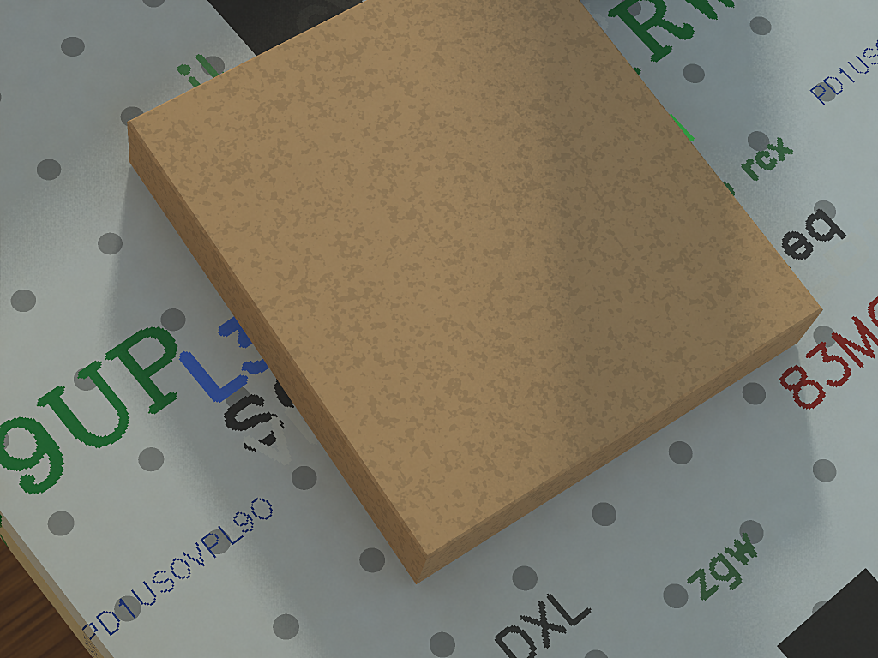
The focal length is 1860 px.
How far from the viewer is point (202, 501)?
569mm

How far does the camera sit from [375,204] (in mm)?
584

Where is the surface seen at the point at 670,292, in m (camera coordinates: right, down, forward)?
(0.073, -0.011, 0.585)

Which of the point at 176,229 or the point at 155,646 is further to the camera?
the point at 176,229

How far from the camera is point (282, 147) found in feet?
1.930

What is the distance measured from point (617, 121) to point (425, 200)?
71 mm

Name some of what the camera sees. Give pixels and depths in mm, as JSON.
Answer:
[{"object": "box", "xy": [467, 254], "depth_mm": 581}]

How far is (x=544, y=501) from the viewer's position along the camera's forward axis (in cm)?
58.0

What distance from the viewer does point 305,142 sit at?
59.0cm

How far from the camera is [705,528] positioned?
0.586 m

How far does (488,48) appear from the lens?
2.009ft

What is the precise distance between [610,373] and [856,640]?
114mm

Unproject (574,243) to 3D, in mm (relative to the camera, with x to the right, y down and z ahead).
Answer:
(43, -27, 588)

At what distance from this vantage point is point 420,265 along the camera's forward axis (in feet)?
1.896

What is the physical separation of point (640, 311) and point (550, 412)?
0.151 ft

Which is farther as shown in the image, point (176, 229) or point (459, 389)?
point (176, 229)

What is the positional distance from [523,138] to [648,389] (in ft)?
0.306

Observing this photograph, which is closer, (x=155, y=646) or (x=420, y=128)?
(x=155, y=646)
